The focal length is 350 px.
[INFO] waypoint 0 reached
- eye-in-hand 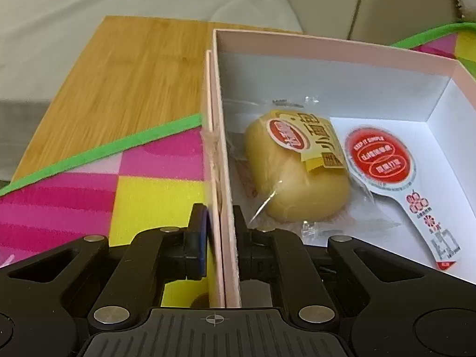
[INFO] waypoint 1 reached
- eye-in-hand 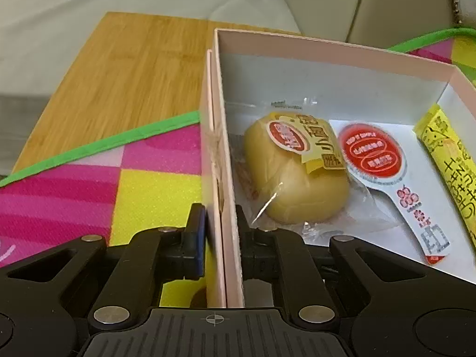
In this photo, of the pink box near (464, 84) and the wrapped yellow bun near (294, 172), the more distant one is the pink box.
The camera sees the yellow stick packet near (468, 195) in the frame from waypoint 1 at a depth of 178 millimetres.
